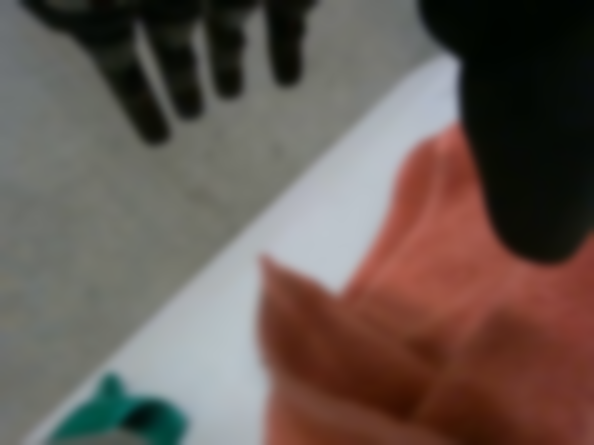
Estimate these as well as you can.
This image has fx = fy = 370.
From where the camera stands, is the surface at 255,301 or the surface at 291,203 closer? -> The surface at 255,301
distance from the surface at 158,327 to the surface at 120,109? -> Around 36.1 cm
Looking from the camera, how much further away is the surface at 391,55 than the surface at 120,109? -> Around 27.0 cm
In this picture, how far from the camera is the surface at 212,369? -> Around 36.3 cm
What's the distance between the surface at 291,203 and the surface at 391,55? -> Around 49.1 cm
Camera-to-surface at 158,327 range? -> Around 56.8 cm
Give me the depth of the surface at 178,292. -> Around 65.3 cm
